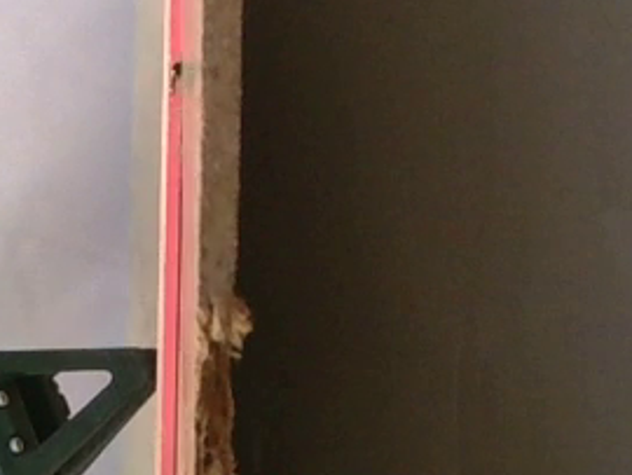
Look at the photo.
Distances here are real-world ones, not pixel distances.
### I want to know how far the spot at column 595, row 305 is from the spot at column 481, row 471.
4.2 cm

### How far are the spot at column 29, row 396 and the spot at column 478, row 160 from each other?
28.5 cm

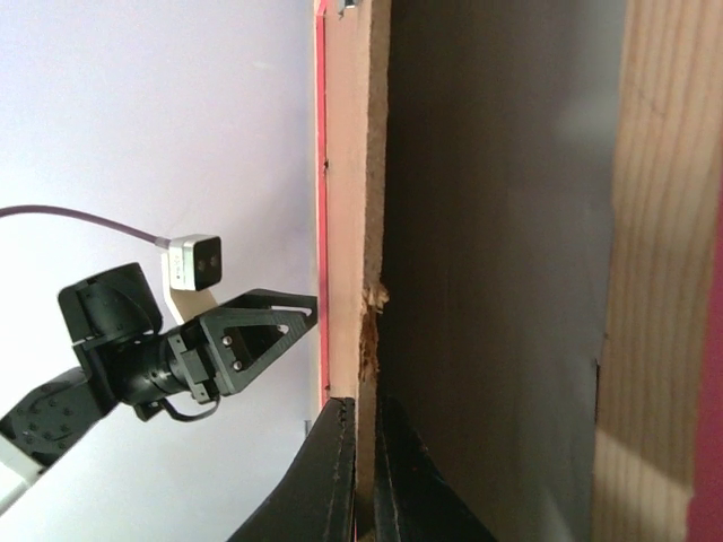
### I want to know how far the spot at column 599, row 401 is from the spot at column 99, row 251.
67.2 cm

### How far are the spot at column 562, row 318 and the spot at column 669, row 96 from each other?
4.7 cm

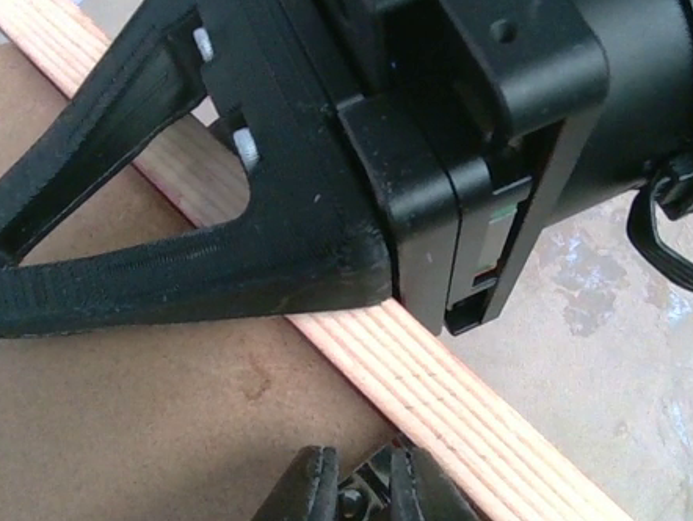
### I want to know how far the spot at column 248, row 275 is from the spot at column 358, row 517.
4.3 cm

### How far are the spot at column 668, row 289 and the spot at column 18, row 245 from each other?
36.1 cm

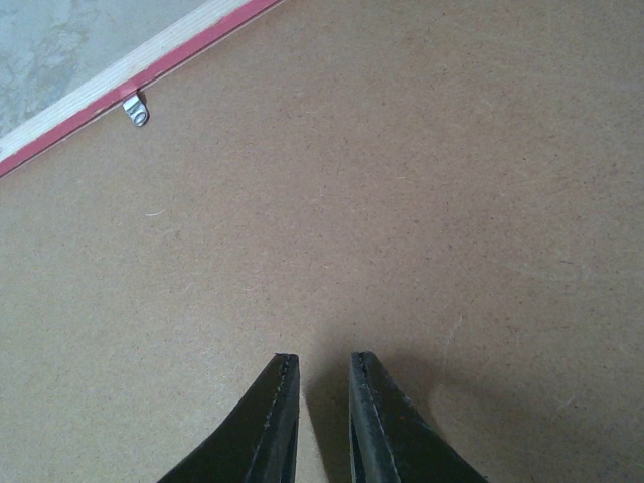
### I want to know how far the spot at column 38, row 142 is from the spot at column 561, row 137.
19.7 cm

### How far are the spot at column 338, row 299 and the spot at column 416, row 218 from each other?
3.0 cm

